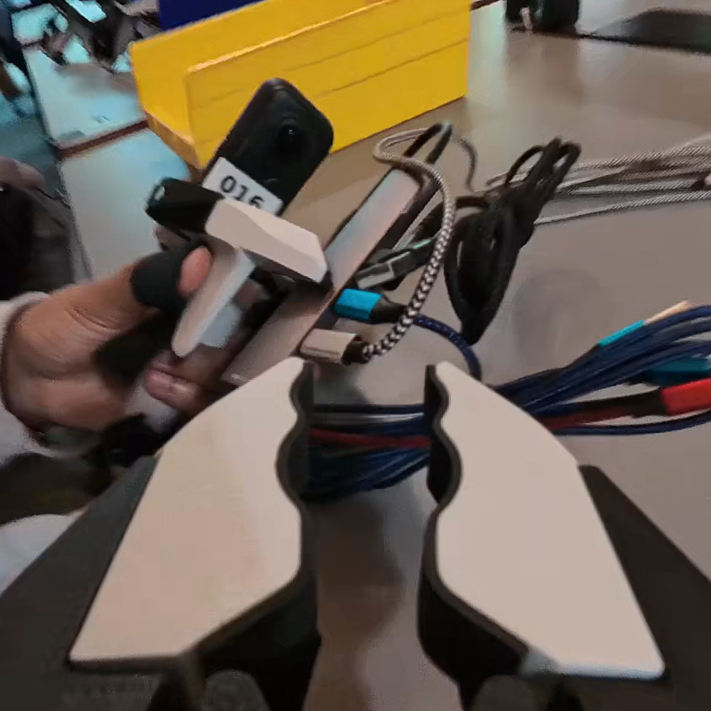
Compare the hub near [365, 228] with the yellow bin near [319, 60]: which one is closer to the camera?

The hub

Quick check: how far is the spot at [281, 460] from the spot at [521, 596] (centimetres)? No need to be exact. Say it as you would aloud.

Five centimetres

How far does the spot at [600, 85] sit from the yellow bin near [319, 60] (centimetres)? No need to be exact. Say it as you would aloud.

Twenty-six centimetres

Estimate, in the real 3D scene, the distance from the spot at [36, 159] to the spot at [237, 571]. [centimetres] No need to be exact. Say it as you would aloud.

Four hundred twenty-two centimetres

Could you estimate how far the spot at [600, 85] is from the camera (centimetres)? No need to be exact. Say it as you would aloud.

Fifty-one centimetres

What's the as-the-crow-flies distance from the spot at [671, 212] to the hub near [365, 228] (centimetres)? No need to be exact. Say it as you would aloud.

Twenty-four centimetres

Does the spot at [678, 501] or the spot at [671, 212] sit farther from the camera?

The spot at [671, 212]

